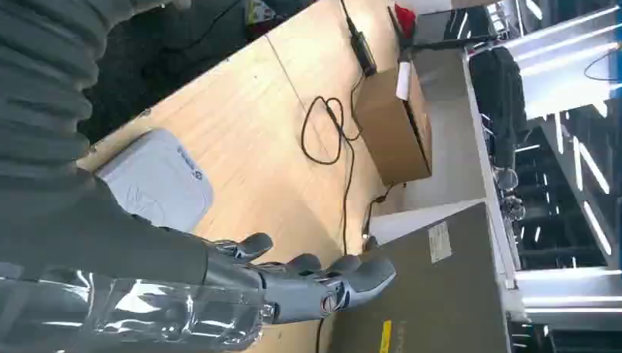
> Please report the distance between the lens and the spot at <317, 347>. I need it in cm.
It's roughly 48.0 centimeters from the lens.
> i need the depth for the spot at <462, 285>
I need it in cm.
Roughly 37.9 centimeters from the viewpoint.
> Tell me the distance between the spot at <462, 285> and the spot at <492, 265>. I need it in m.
0.040 meters or so.
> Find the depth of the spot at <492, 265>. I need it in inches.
It's 14.3 inches away.
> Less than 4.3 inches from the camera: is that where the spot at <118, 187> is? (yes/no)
no
